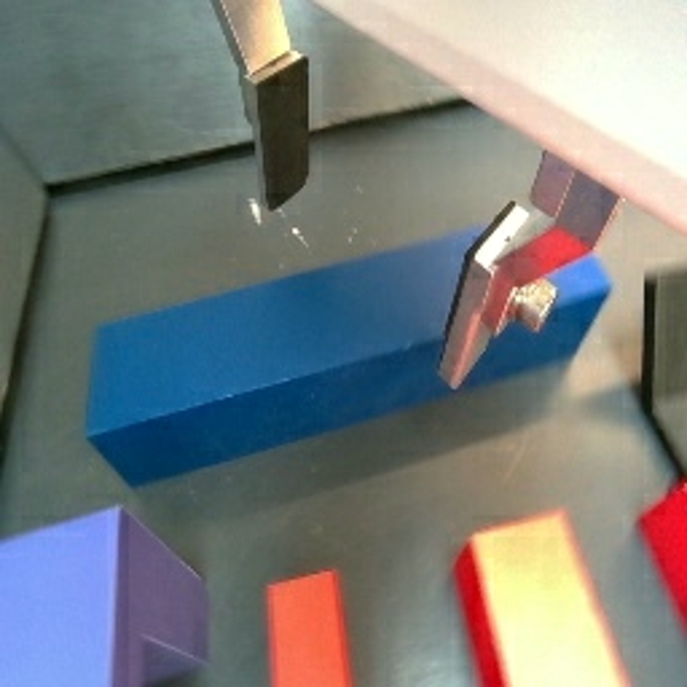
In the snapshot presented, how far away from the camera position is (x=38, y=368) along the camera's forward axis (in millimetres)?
200

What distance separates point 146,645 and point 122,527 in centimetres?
2.6

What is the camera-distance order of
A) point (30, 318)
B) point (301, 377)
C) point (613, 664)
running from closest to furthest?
point (613, 664), point (301, 377), point (30, 318)

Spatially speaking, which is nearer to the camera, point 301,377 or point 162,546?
point 162,546

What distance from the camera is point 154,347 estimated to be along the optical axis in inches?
6.21

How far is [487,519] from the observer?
0.161m

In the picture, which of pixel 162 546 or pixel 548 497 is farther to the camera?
pixel 548 497

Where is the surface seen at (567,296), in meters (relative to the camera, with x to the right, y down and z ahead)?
(0.089, -0.014, 0.160)

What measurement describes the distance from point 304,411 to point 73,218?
181mm

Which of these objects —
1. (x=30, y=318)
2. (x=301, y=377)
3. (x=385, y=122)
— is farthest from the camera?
(x=385, y=122)

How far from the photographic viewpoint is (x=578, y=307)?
0.537 ft

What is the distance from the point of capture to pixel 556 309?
0.162 metres

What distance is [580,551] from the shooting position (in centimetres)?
15.4

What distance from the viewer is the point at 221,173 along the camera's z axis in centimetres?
25.9

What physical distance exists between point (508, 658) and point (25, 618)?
0.119 metres

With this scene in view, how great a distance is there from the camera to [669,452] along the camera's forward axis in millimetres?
168

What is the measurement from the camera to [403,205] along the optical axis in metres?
0.239

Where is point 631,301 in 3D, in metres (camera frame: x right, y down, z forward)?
(0.145, -0.016, 0.203)

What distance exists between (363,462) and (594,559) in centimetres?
8.9

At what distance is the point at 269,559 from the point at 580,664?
0.335ft

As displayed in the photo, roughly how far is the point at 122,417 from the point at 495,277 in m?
0.126

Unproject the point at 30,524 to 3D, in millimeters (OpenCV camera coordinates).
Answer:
(-123, 54, 168)

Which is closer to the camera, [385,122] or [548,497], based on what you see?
[548,497]
